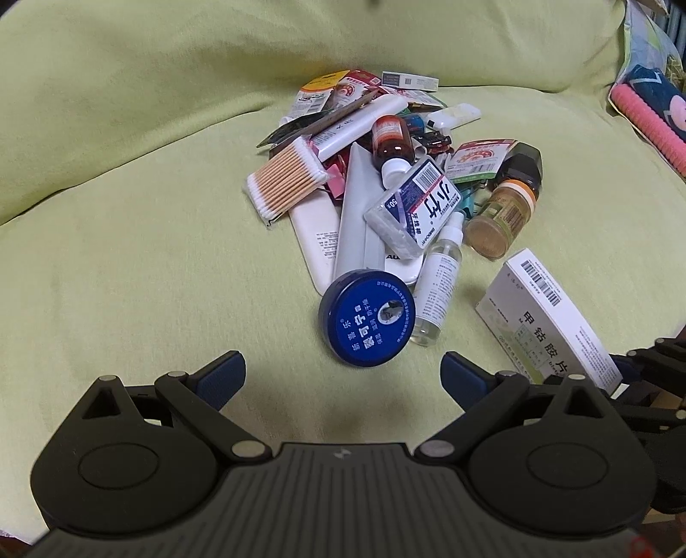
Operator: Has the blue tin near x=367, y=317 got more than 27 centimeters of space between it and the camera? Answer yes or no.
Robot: no
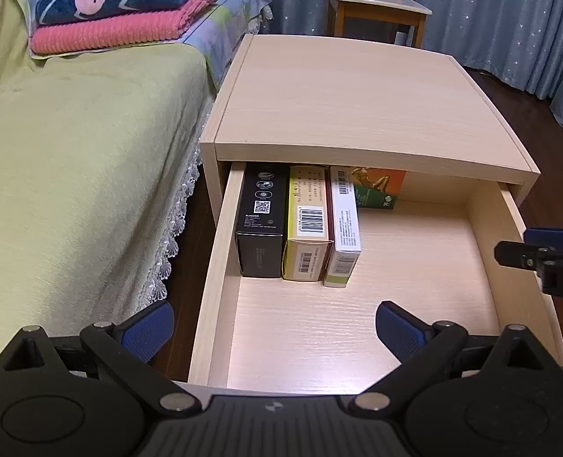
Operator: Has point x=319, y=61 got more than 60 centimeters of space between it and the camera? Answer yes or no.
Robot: no
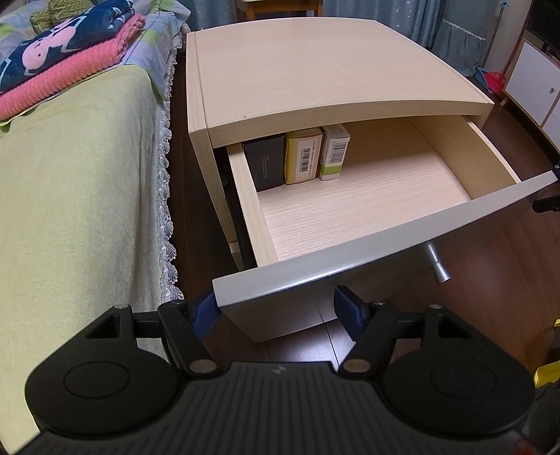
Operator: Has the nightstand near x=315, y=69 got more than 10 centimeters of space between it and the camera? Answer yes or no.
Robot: yes
